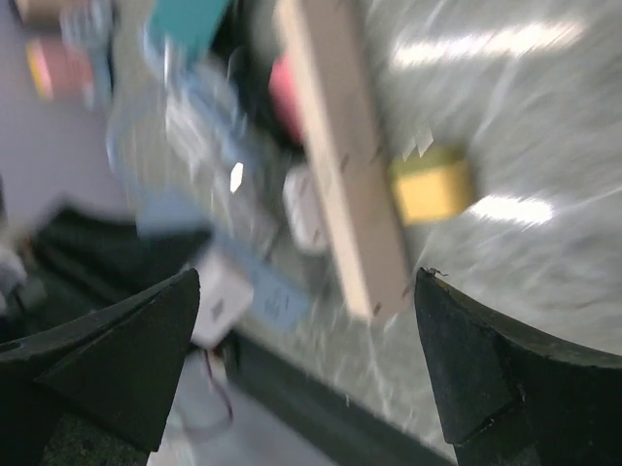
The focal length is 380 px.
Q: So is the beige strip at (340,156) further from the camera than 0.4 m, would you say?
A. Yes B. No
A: B.
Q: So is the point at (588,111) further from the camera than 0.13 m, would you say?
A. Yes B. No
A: A.
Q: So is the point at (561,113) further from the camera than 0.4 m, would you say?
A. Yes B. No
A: B.
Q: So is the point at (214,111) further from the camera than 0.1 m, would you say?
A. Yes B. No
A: A.
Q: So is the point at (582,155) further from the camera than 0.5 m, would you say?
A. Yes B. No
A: B.
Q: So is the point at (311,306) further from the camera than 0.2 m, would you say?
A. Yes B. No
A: A.
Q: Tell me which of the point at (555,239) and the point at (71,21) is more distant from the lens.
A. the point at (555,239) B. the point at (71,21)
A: B.
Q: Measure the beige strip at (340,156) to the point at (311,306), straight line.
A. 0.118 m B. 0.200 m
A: B.
